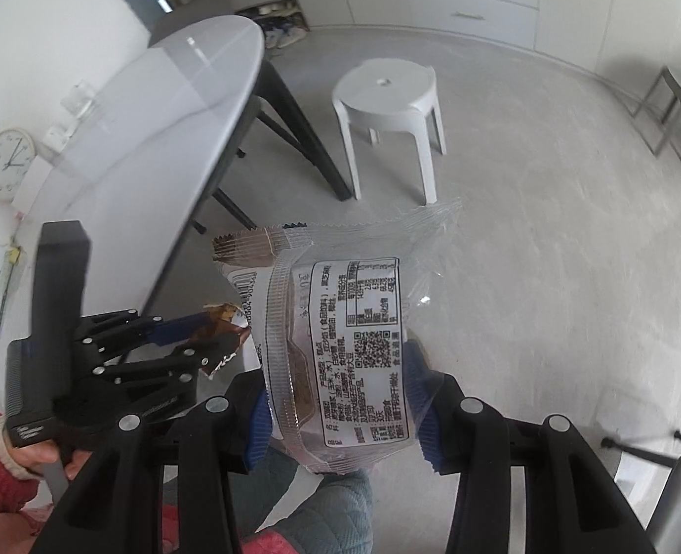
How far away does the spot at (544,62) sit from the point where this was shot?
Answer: Approximately 112 cm.
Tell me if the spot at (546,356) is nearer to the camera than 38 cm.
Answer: No
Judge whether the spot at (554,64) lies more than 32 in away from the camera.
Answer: Yes
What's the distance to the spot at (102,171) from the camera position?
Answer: 39 cm from the camera.
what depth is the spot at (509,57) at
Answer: Maybe 119 cm.
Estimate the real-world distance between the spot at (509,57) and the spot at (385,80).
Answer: Somewhere around 119 cm.
